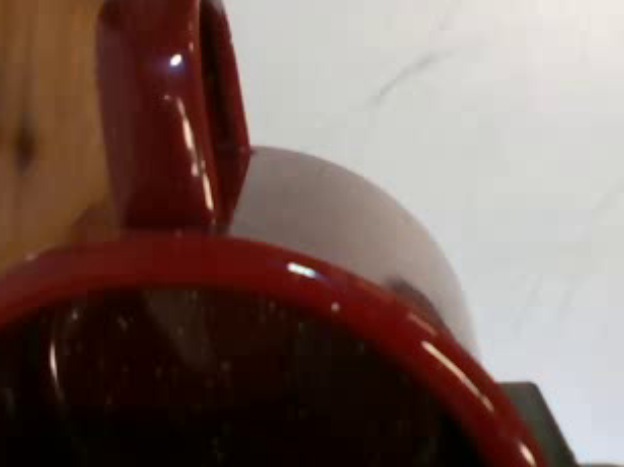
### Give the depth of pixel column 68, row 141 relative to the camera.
Pixel column 68, row 141 sits about 17.2 inches away.

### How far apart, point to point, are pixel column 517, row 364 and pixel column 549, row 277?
approx 1.4 inches

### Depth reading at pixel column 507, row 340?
Depth: 16.8 inches.

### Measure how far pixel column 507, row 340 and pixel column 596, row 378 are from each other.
Just about 1.3 inches.

